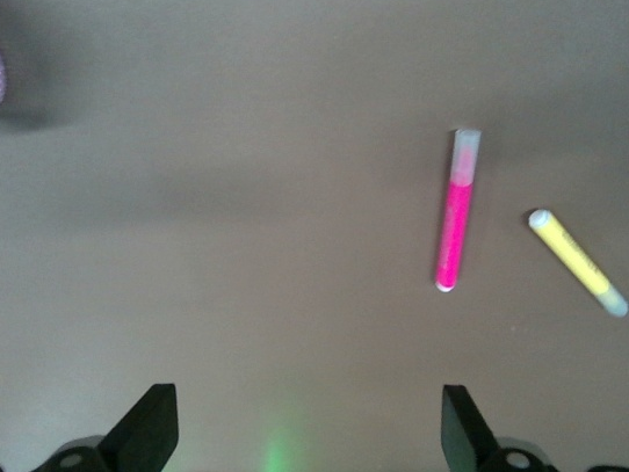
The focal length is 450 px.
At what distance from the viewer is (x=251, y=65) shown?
0.28 meters

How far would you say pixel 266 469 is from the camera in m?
0.56

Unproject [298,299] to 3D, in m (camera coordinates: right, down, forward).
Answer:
(-0.013, 0.055, 0.387)

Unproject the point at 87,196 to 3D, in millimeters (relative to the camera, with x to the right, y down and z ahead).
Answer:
(-169, -29, 343)

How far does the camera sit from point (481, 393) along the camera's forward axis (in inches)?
17.44

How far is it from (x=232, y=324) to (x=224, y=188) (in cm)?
14.0

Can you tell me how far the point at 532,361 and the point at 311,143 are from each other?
29.5 centimetres

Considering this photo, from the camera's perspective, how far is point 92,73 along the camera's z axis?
28.9 cm

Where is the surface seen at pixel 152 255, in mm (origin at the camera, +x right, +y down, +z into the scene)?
(-131, 16, 371)

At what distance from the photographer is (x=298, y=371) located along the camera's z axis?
441mm

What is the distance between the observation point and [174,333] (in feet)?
1.39

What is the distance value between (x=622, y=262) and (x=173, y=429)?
0.35 metres

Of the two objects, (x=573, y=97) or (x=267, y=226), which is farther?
(x=267, y=226)

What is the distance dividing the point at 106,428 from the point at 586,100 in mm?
571

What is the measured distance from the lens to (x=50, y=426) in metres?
0.53

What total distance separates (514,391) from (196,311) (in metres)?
0.32

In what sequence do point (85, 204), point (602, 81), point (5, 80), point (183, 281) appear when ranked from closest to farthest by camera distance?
point (602, 81), point (5, 80), point (85, 204), point (183, 281)

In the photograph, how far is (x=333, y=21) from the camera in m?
0.26

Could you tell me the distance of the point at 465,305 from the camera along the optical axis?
1.240ft

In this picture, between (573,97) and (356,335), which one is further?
(356,335)

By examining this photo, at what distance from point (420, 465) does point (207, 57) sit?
0.50 meters

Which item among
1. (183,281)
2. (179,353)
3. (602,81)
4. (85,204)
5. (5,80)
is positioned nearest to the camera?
(602,81)
